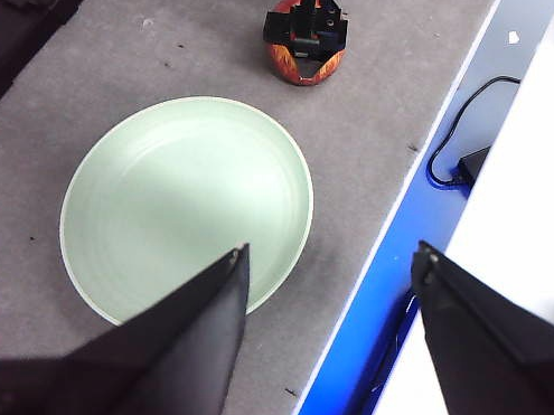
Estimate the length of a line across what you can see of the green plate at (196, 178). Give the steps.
True size ≈ 20.0 cm
Opposite edges: (60, 219), (312, 196)
Size in the image = √((312 - 60)² + (219 - 196)²) = 253 px
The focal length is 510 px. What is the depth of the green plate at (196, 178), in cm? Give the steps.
Distance from the camera = focal length × true size / size in the image = 510 × 20.0 / 253 = 40.3 cm
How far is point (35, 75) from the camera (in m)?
0.492
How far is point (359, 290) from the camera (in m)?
0.415
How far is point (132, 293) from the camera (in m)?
0.397
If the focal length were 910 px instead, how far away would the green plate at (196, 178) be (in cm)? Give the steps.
Distance from the camera = focal length × true size / size in the image = 910 × 20.0 / 253 = 71.9 cm
